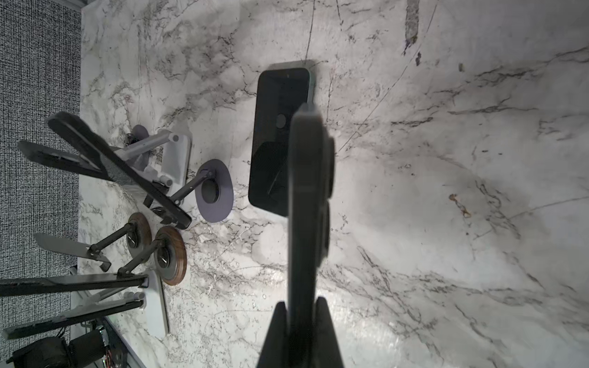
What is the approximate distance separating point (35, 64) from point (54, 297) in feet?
2.094

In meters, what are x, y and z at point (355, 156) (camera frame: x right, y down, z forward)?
(0.056, -0.024, 0.216)

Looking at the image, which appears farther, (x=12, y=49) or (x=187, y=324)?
(x=12, y=49)

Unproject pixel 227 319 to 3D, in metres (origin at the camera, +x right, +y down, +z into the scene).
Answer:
(-0.094, 0.176, 0.325)

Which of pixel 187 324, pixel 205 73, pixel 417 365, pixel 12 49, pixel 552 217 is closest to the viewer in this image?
pixel 552 217

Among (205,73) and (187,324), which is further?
(187,324)

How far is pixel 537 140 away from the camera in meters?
0.153

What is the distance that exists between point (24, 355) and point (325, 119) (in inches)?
27.41

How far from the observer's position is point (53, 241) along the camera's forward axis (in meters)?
0.346

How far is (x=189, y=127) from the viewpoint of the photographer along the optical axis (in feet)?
1.170

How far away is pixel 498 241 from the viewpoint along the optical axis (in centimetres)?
16.6

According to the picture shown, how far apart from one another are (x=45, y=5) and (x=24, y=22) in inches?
2.71

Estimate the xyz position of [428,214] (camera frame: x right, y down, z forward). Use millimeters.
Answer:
(106, 22, 187)

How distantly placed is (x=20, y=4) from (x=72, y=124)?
28.87 inches

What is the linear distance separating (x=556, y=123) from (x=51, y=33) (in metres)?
0.996

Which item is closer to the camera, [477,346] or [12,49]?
[477,346]

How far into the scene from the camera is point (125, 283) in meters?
0.319

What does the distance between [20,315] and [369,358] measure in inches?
38.86

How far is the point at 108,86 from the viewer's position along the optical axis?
51.7 cm

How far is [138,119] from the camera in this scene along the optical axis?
1.461ft

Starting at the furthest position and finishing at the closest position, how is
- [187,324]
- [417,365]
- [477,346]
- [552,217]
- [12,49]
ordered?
[12,49] → [187,324] → [417,365] → [477,346] → [552,217]

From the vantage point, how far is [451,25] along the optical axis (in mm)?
174

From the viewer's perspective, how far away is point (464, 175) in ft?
0.570
